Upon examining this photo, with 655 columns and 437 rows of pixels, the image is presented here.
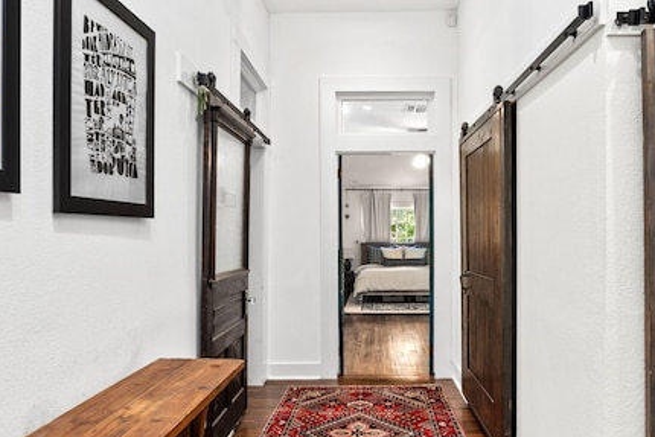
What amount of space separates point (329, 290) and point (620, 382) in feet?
9.42

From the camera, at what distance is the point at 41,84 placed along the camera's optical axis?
1418 millimetres

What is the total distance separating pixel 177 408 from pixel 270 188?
2.93m

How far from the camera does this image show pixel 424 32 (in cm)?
419

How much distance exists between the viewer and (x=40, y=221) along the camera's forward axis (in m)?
1.39

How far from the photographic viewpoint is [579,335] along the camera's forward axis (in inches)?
66.8

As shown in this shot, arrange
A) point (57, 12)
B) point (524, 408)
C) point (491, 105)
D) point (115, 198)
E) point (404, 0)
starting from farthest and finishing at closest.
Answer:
point (404, 0) > point (491, 105) > point (524, 408) > point (115, 198) > point (57, 12)

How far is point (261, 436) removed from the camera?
3.05 metres

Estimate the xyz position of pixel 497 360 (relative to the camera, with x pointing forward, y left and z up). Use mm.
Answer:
(2612, -954, -793)

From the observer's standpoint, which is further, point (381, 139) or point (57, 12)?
point (381, 139)

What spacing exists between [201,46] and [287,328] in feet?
8.07

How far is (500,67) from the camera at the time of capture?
2.78 metres

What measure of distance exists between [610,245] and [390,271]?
6141 mm

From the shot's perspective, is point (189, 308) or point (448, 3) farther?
point (448, 3)

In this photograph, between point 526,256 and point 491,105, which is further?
point 491,105

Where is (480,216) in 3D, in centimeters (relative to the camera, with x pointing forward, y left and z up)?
(302, -99, 1)

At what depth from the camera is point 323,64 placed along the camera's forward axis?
4.27 meters

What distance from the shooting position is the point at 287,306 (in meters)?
4.24

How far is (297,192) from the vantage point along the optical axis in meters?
4.26

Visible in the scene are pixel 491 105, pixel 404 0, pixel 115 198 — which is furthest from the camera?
pixel 404 0

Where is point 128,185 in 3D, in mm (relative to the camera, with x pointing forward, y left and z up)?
(1850, 715, 121)

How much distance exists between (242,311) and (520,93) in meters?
2.18

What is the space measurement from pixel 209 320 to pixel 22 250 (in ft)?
4.48
